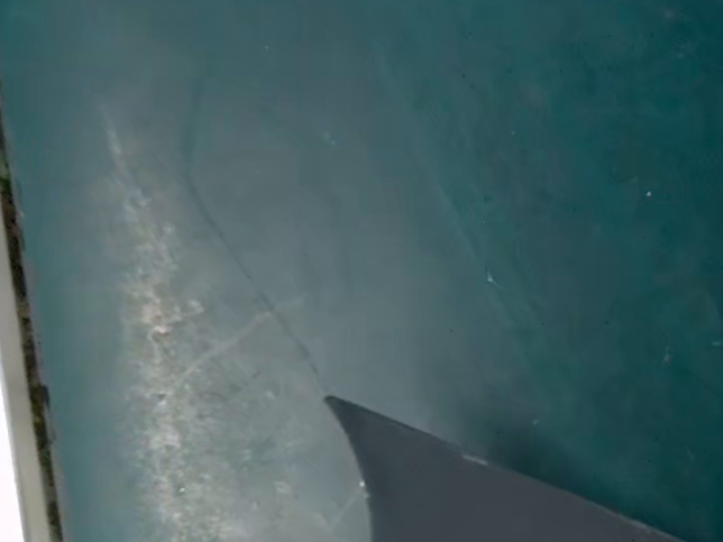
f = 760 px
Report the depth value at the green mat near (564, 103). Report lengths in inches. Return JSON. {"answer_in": 7.6}
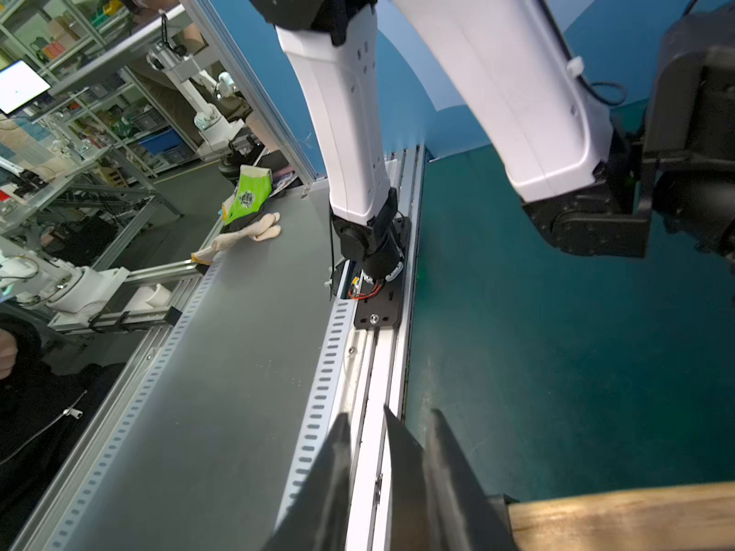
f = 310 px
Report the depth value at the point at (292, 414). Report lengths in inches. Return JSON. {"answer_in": 17.1}
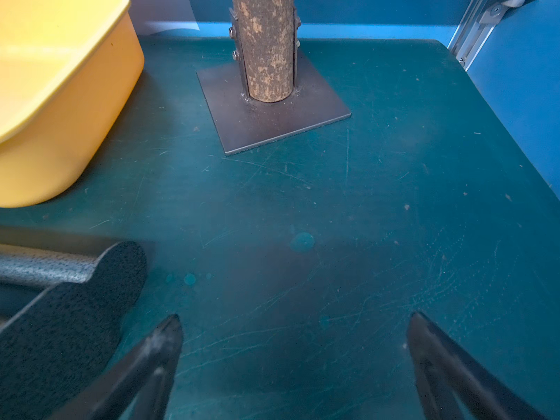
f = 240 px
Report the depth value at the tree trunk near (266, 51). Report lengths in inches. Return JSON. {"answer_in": 8.5}
